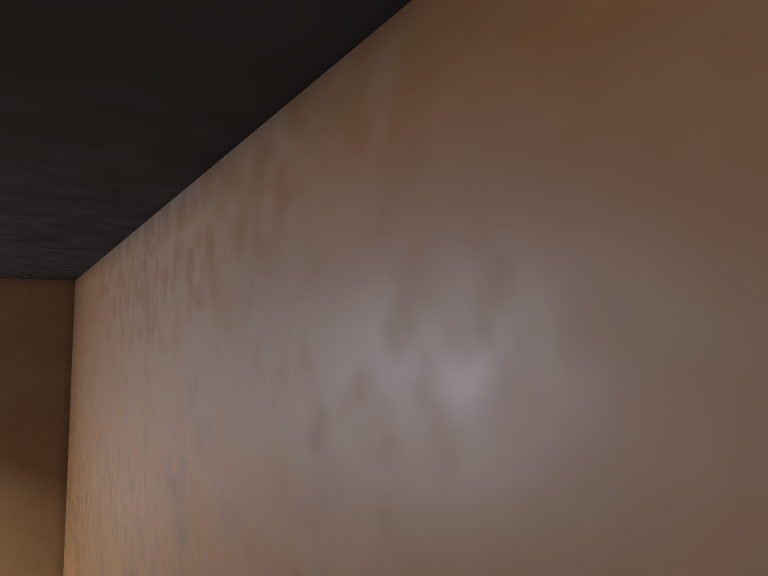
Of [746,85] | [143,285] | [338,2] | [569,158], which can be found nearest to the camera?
[746,85]

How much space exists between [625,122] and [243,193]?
26.1cm

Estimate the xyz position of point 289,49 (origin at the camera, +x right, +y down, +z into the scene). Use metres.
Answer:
(-0.040, -0.101, 0.209)

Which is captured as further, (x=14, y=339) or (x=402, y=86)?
(x=14, y=339)

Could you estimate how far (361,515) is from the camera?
190 mm

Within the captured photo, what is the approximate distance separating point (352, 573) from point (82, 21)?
0.787ft

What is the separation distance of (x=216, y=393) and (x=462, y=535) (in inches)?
10.15

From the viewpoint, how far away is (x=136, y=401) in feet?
2.206

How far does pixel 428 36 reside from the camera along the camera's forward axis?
16.6 centimetres

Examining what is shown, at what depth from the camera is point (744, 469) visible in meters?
0.087

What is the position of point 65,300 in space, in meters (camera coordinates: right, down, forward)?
(-1.612, 0.063, 2.493)

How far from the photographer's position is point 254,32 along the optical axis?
0.197 meters

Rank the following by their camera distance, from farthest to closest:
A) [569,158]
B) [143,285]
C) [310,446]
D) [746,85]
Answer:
[143,285], [310,446], [569,158], [746,85]

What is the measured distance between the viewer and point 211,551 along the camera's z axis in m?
0.354

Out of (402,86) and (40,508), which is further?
(40,508)

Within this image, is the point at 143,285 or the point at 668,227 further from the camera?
the point at 143,285

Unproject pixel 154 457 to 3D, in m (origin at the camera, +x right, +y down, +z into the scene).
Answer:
(-0.256, 0.189, 0.549)

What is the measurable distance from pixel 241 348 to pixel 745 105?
11.19 inches

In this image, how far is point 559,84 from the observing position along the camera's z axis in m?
0.122

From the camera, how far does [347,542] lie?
198 mm

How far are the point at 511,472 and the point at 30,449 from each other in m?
2.962

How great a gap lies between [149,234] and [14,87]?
39.7cm

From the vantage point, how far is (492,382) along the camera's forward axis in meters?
0.137
